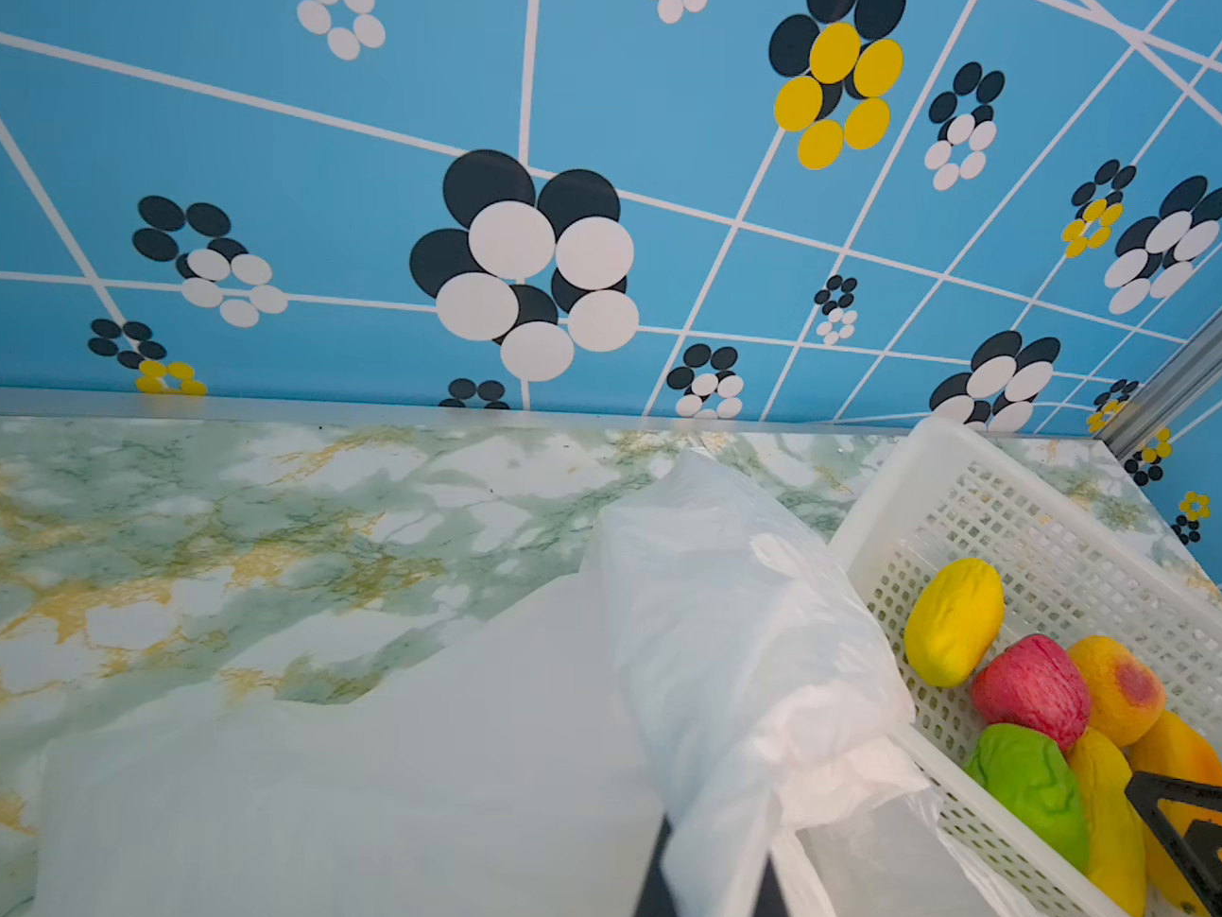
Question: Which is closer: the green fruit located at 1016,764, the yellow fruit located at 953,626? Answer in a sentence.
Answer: Out of the green fruit located at 1016,764 and the yellow fruit located at 953,626, closest to the camera is the green fruit.

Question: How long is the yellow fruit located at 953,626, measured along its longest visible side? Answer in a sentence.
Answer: The true length of the yellow fruit located at 953,626, not its pixel size, is 9.4 centimetres.

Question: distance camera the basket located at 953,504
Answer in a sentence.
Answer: The basket located at 953,504 lies at roughly 51.1 centimetres from the camera.

